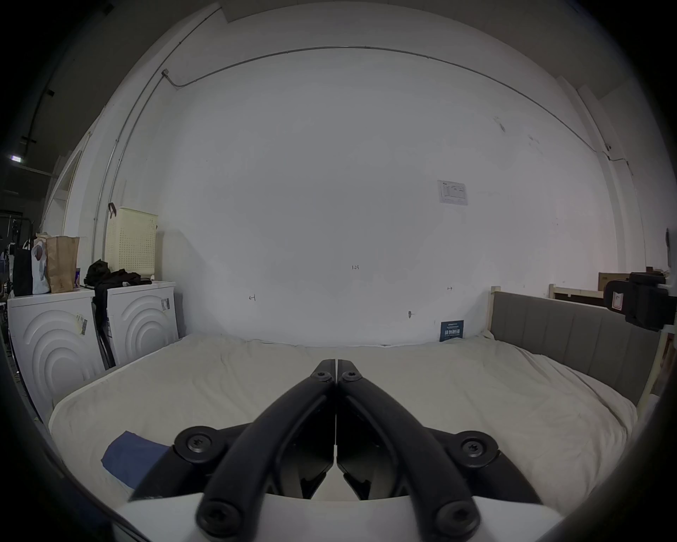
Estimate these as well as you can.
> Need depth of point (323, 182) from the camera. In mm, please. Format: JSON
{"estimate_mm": 1173}
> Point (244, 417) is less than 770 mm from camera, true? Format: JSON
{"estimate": true}
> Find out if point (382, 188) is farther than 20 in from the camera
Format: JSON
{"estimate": true}
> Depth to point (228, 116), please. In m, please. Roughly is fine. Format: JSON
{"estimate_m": 1.19}
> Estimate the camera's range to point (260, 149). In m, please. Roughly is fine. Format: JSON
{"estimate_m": 1.18}
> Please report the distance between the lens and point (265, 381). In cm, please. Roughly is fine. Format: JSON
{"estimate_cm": 67}
